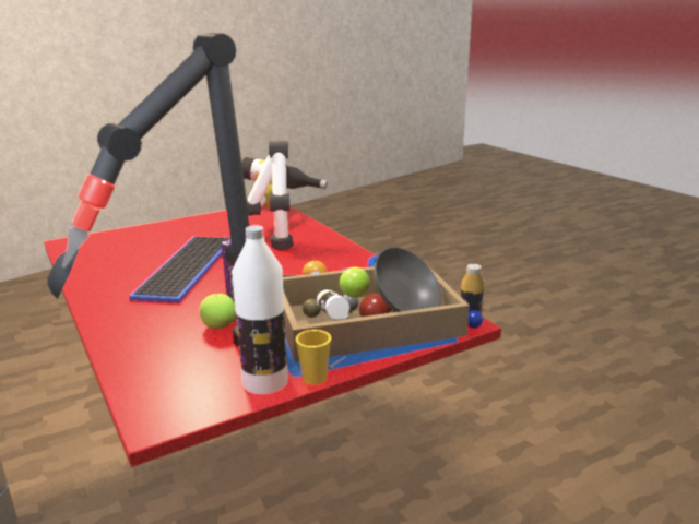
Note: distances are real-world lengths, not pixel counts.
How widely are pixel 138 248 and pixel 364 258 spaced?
0.68 m

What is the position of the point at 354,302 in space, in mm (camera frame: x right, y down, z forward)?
(11, 93, 1411)

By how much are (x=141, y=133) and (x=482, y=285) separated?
30.48 inches

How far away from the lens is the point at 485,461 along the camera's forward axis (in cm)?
223.7

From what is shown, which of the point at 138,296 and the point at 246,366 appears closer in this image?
the point at 246,366

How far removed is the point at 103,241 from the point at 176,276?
0.44 m

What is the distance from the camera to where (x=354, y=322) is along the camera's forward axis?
1255 mm

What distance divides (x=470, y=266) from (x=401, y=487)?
1.07 m

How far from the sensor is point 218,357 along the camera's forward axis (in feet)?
4.18

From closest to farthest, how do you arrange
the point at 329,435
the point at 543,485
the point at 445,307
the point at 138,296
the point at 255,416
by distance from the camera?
the point at 255,416 < the point at 445,307 < the point at 138,296 < the point at 543,485 < the point at 329,435

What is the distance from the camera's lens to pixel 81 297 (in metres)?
1.54

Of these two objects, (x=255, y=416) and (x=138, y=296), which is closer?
(x=255, y=416)

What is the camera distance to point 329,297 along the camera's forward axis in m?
1.33

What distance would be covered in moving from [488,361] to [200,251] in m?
1.60

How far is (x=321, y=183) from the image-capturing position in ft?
6.89

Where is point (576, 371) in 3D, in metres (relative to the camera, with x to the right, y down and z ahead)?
(1.016, 0.492, 2.776)

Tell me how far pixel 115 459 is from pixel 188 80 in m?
1.69

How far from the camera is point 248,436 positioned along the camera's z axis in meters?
2.38

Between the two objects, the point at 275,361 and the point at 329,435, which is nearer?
the point at 275,361

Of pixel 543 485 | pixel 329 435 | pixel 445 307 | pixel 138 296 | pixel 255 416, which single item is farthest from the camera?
pixel 329 435

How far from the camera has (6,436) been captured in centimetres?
239.2

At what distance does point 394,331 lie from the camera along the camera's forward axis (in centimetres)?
129.0

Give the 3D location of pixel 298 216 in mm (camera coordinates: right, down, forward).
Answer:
(-174, -155, 2124)
